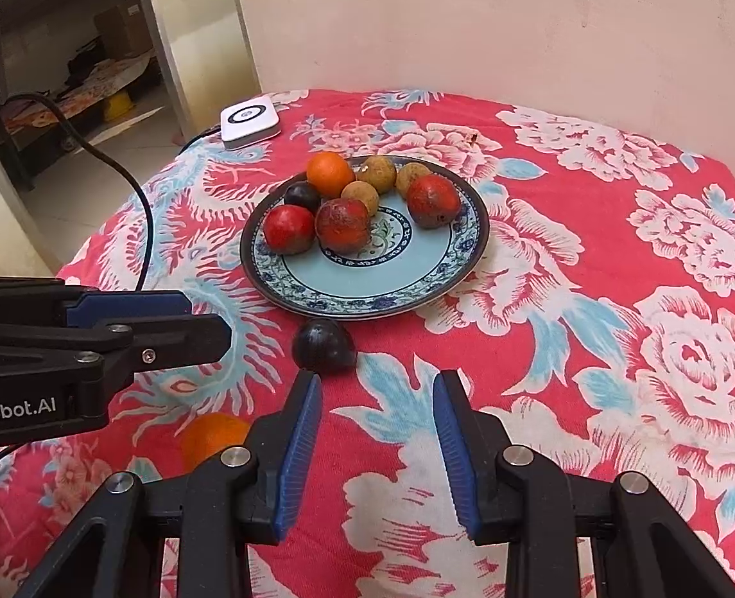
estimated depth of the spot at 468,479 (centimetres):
7.7
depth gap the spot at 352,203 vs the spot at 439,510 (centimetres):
7.8
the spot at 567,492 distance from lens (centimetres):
6.5
